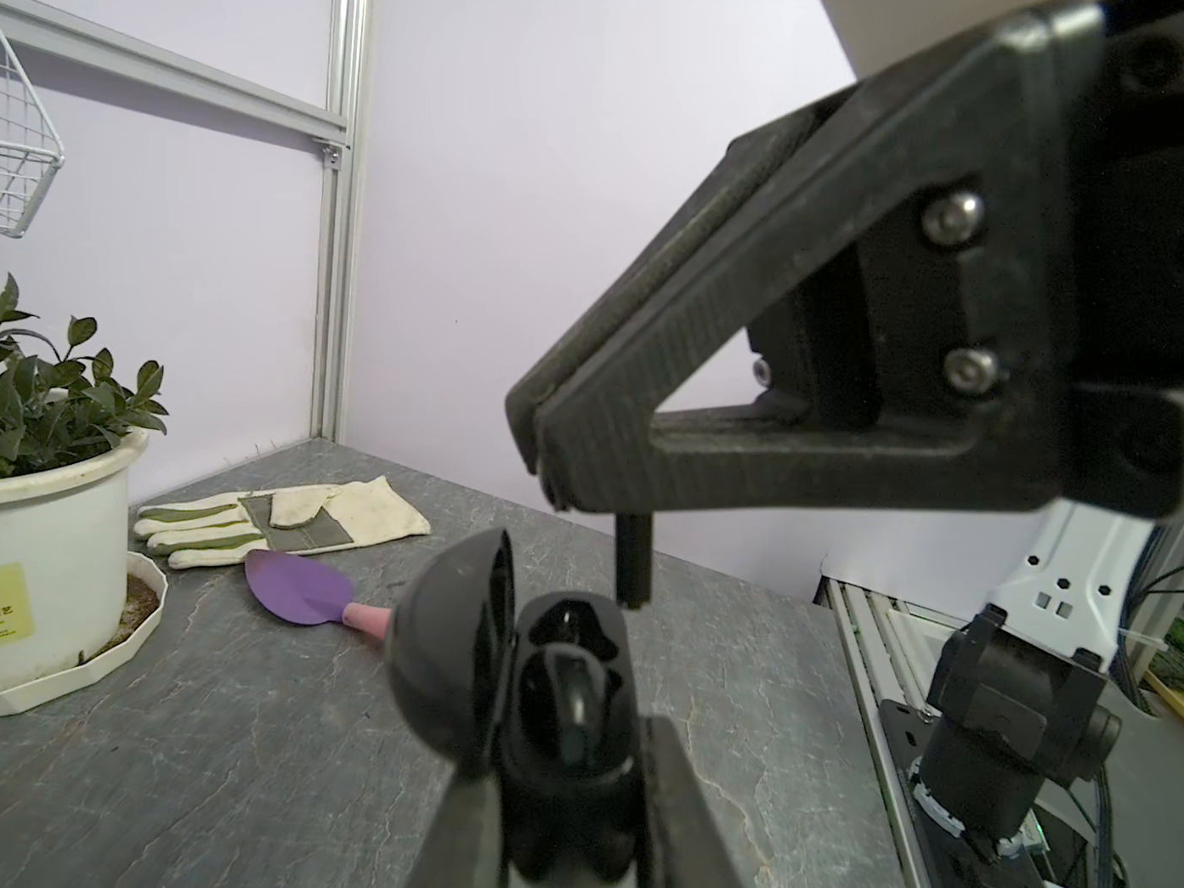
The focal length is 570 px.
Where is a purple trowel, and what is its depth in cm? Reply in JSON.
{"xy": [302, 588], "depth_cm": 48.9}
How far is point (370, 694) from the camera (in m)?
0.410
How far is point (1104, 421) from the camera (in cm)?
8.1
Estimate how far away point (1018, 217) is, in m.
0.076
